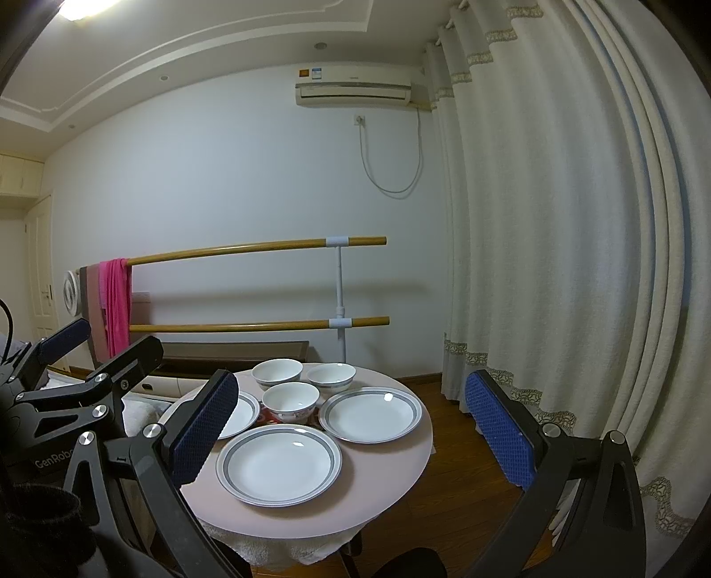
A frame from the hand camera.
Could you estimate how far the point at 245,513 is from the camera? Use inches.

The point at 245,513 appears at a camera distance of 11.0 inches.

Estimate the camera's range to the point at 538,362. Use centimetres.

The estimated depth of the point at 538,362 from the camera is 84.3 centimetres.

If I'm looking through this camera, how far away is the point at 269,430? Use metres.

Measured from the camera, the point at 269,430 is 0.424 metres away.

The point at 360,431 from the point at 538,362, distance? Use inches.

The distance of the point at 360,431 from the point at 538,362 is about 31.7 inches.

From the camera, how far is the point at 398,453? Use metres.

Measured from the camera, the point at 398,453 is 0.394 metres away.

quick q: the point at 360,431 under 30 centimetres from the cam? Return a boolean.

false

